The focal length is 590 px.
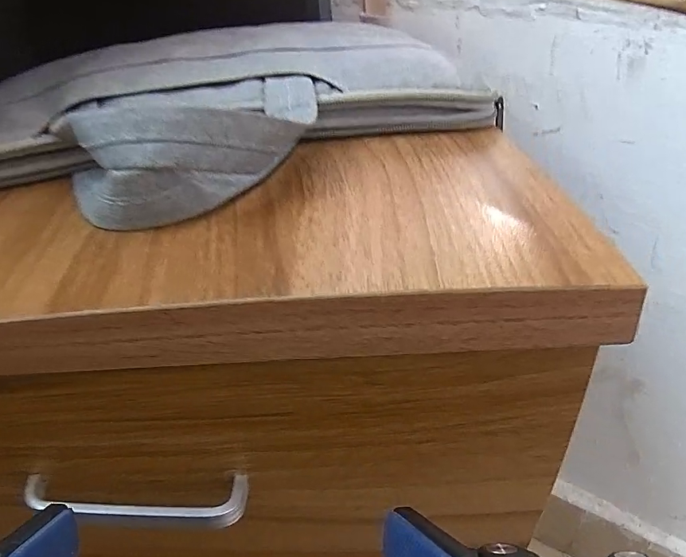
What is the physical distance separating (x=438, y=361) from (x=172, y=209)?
12.3cm

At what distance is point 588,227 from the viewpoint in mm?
230

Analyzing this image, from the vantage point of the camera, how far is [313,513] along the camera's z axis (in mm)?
254

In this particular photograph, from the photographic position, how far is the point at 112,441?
8.91 inches

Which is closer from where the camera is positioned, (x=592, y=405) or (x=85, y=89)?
(x=85, y=89)

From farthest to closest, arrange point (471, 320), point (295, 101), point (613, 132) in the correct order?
point (613, 132)
point (295, 101)
point (471, 320)

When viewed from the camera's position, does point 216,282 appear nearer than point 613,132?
Yes

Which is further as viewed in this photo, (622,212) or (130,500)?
(622,212)

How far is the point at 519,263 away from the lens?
20.5 cm

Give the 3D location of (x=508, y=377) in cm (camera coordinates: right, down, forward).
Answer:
(6.3, 3.5, 21.6)

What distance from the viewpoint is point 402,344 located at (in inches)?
7.90

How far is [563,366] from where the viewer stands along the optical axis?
0.214 meters

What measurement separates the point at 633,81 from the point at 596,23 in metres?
0.060

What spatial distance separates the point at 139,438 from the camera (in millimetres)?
226

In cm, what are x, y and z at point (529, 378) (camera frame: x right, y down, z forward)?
(7.2, 3.5, 21.6)

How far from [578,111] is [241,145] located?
1.293 feet

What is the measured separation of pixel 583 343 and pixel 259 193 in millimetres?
150

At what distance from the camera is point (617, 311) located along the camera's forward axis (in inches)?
7.73

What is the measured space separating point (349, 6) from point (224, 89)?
0.421 m

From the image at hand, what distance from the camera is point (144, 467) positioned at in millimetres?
234

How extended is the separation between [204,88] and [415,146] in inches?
4.79

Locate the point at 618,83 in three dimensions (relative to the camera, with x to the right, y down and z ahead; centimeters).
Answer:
(25.3, -18.3, 48.1)

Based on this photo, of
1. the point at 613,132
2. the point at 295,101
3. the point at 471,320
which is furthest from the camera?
the point at 613,132
